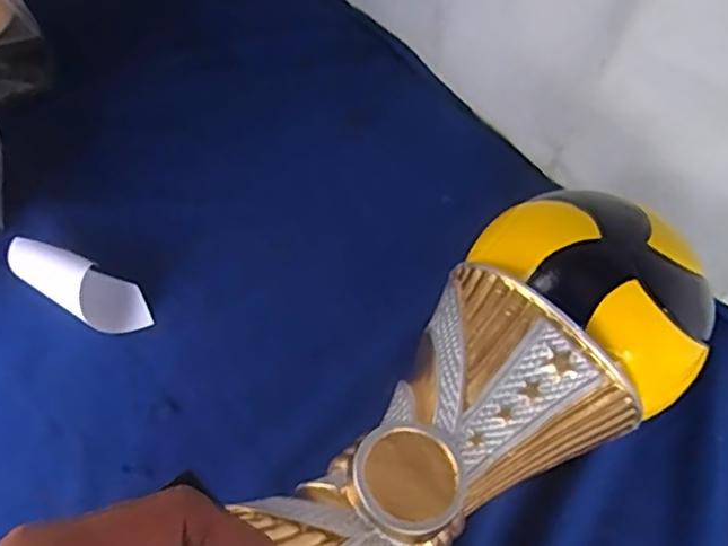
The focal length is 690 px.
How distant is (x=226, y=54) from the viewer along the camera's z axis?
31.89 inches

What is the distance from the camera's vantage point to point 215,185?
699mm

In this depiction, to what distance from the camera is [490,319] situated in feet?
1.505

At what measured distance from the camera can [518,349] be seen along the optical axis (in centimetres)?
44.1

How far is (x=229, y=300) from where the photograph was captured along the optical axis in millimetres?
618

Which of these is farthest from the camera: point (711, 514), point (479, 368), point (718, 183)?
point (718, 183)

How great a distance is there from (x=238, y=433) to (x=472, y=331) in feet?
0.672

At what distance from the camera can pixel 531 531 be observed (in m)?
0.526

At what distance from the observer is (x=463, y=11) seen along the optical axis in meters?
0.749

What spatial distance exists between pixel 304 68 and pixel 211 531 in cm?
69.0

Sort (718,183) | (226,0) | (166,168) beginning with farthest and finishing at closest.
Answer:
(226,0), (166,168), (718,183)

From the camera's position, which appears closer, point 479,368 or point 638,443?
point 479,368

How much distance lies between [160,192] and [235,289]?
138 millimetres

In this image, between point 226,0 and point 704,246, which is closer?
point 704,246

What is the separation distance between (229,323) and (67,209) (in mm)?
195

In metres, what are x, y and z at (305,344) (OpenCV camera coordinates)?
(-0.051, 0.062, 0.591)

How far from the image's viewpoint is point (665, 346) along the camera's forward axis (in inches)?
19.37

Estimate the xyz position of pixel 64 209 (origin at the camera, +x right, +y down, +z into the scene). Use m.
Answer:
(-0.283, -0.060, 0.631)

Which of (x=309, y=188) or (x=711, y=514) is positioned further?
(x=309, y=188)

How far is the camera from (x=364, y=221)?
0.691m

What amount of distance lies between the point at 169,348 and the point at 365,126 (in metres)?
0.353

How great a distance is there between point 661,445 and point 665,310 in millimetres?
150

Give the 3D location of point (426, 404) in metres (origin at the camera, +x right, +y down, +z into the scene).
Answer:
(0.039, 0.083, 0.437)
